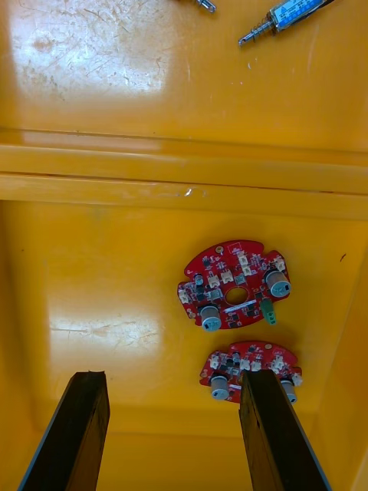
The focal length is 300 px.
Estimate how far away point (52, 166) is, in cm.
16.7
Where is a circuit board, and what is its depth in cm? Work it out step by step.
Pixel: (218, 270)
Opposite edges: (178, 298), (287, 270)
Size in the image = √((287 − 178)² + (298 − 270)²) = 113 px
Real size ≈ 9.2 cm
Distance from the camera = focal length × real size ÷ size in the image = 300 × 9.2 ÷ 113 = 24.4 cm
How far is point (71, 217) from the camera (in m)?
0.24
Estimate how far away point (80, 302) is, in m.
0.27
